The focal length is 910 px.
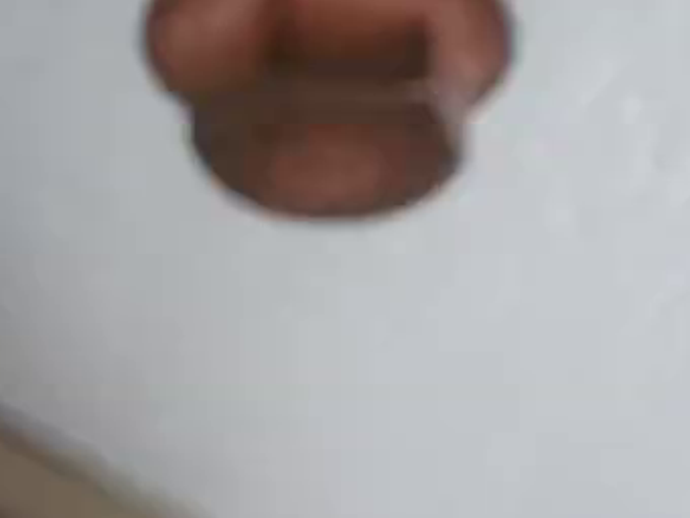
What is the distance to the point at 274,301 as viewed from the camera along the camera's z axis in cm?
25.1

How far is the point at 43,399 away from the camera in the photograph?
0.821 ft

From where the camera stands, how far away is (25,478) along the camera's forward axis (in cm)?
24.9

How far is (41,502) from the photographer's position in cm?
24.9

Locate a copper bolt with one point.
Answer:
(327, 76)

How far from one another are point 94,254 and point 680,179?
161mm

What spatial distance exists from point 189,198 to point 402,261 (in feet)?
0.198

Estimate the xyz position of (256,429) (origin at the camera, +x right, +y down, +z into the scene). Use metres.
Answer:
(-0.024, 0.046, 0.254)

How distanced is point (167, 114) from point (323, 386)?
0.085 metres

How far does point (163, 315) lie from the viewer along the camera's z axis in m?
0.251

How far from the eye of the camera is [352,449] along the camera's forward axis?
0.254 meters

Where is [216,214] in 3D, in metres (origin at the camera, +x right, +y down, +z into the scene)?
(-0.035, -0.012, 0.249)

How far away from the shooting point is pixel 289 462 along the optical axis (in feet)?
0.834

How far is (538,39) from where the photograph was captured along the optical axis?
24.4 cm

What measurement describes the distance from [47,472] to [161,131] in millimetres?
95
